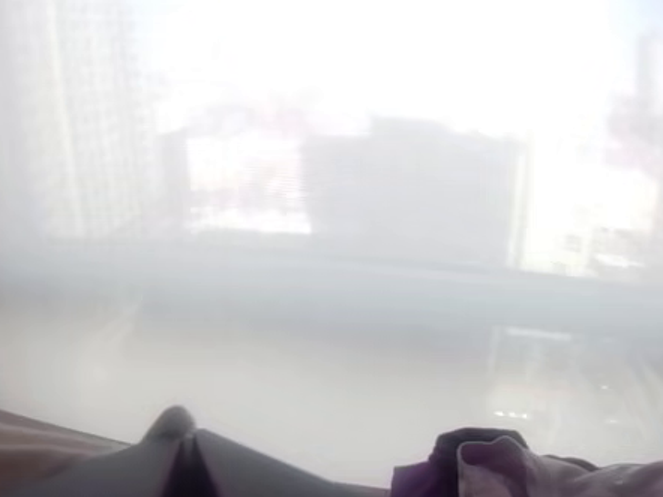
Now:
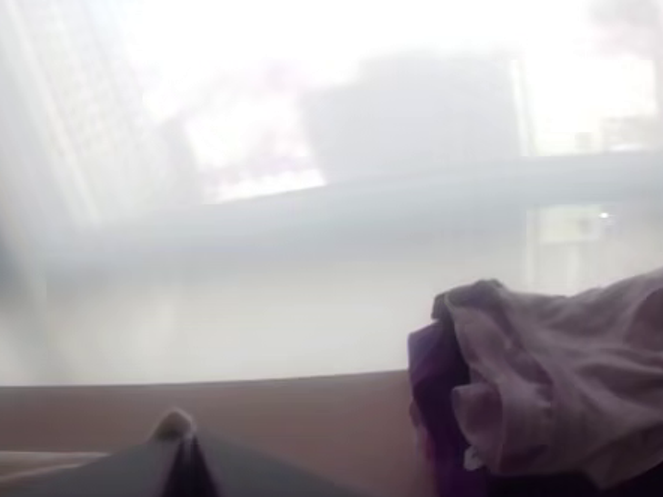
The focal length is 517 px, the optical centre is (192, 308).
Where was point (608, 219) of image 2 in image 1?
[633, 357]
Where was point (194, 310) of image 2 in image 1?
[147, 357]
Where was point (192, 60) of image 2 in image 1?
[209, 72]
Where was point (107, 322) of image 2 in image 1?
[49, 346]
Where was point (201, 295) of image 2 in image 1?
[159, 343]
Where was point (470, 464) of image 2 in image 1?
out of view
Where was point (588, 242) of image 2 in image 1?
[606, 377]
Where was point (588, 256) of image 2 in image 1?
[602, 392]
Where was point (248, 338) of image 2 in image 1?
[201, 402]
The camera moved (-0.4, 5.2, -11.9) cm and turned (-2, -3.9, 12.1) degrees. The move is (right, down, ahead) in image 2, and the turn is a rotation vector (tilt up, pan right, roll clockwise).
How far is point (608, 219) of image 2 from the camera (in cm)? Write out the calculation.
Same point in image 1: (633, 357)
Lens distortion: too large to triangulate
Depth ≈ 56.2 cm
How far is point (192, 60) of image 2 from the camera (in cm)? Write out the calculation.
Same point in image 1: (209, 72)
Lens distortion: too large to triangulate
Depth ≈ 67.5 cm
